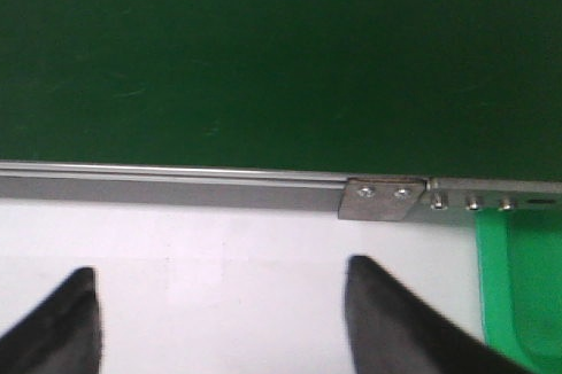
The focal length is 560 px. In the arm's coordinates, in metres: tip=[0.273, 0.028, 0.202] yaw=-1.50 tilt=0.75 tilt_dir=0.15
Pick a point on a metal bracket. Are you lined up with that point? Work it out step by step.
Metal bracket: at (370, 199)
Where the gripper would land if it went straight down: (257, 351)
Offset right in the picture ~ 0.059 m
Offset up in the picture ~ 0.066 m
Picture right, in the arm's axes = (cos(yaw), sin(yaw)) = (cos(-1.50), sin(-1.50)) = (0.071, -0.997)
Picture up, in the arm's axes = (-sin(yaw), cos(yaw)) = (0.997, 0.071)
Move = offset right * picture right + offset up * picture up = 0.059 * (0.071, -0.997) + 0.066 * (0.997, 0.071) = (0.070, -0.054) m
Target = tip + move = (0.273, 0.028) + (0.070, -0.054) = (0.343, -0.026) m
Length of the move = sqrt(0.070**2 + (-0.054)**2) = 0.088 m
Lined up (within 0.02 m)? 0.088 >= 0.02, so no
